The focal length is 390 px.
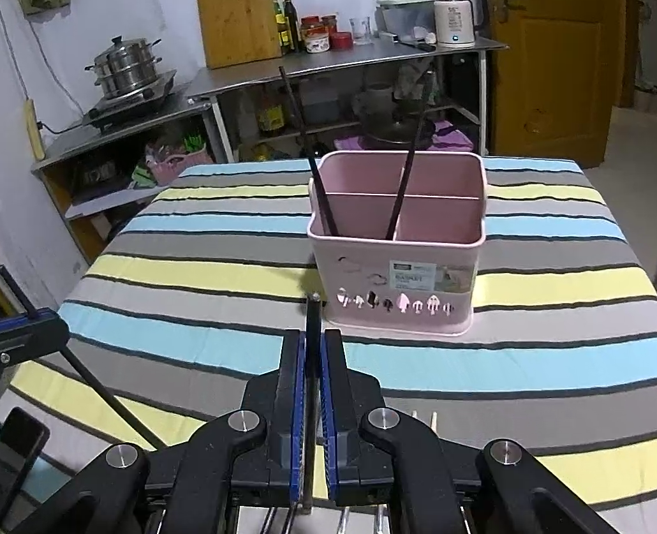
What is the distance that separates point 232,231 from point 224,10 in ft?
4.267

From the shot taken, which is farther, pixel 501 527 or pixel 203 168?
pixel 203 168

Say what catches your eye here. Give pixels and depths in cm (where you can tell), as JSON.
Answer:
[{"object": "striped cloth", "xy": [566, 365], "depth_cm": 29.7}, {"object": "phone", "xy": [4, 470]}, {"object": "pink utensil holder", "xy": [397, 247], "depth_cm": 30.2}]

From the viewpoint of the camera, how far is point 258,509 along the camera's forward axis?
254 mm

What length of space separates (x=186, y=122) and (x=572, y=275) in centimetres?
127.2

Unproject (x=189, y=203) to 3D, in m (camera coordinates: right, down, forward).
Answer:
(-0.228, -0.102, 0.610)

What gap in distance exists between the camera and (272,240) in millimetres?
498

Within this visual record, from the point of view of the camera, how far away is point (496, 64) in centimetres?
134.5

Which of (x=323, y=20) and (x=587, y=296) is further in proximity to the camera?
(x=323, y=20)

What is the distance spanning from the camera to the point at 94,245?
1478mm

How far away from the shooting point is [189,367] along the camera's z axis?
363 millimetres

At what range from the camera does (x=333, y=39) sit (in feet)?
4.606

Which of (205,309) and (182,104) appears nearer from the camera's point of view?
(205,309)

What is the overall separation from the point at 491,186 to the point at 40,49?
1.749 meters

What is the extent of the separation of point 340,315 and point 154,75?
1299mm

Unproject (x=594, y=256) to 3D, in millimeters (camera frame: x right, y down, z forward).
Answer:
(309, -8, 381)

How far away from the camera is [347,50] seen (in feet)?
4.423

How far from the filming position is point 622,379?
0.872ft
